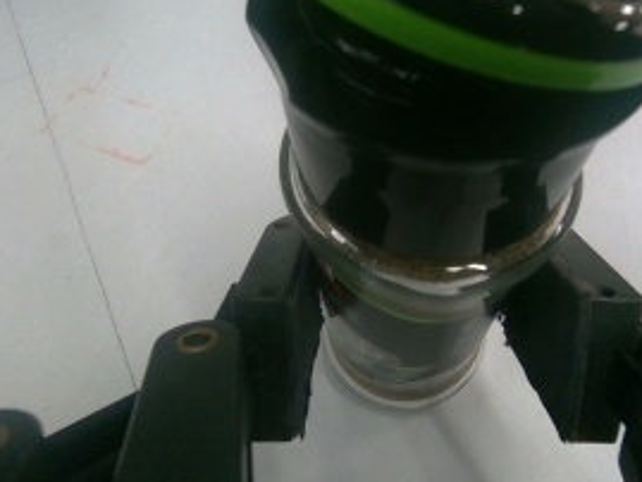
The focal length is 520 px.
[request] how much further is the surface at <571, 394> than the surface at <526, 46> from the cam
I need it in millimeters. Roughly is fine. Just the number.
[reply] 32
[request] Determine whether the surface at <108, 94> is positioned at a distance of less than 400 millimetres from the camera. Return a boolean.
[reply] true
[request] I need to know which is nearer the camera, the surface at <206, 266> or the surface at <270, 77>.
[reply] surface at <206, 266>
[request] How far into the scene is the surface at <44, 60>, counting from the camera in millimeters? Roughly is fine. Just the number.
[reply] 203
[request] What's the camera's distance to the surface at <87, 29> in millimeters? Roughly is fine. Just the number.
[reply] 210
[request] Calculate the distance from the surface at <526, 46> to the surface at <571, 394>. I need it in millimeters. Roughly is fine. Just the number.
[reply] 53
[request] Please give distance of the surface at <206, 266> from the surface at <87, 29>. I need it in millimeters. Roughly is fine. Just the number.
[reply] 122
